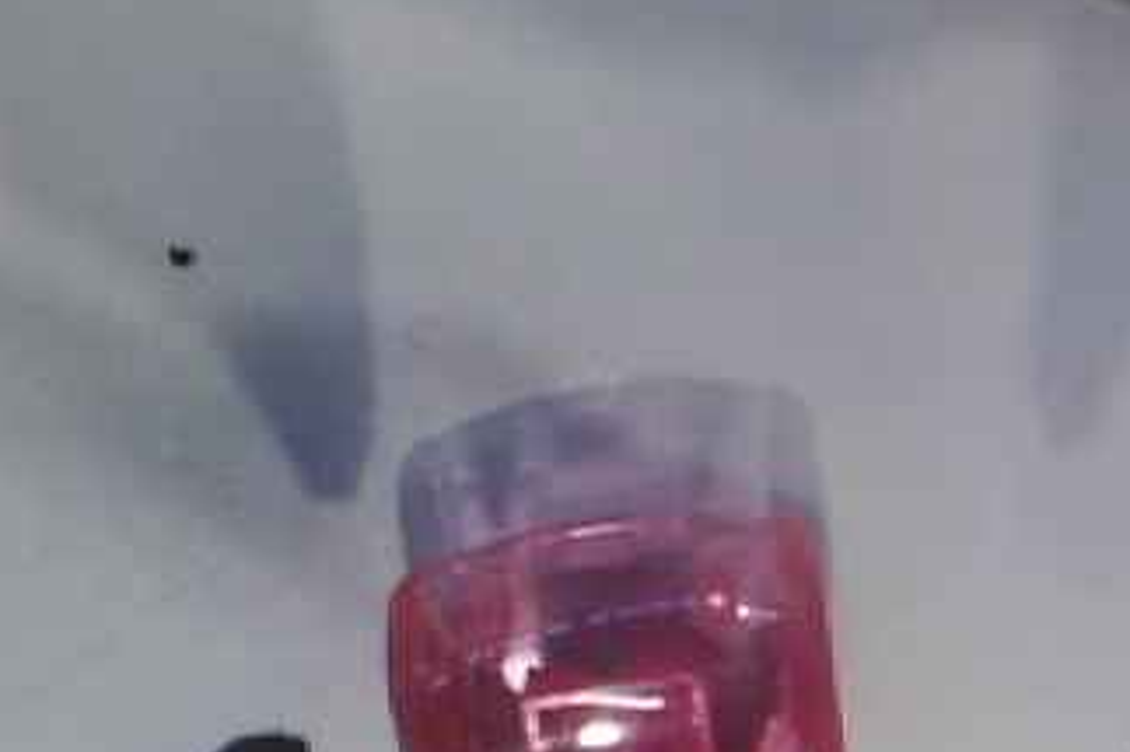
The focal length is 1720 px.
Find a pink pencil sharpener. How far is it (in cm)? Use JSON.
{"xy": [610, 638], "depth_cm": 13.9}
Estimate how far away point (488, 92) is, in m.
0.14
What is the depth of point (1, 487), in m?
0.14
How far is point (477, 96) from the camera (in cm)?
13.5
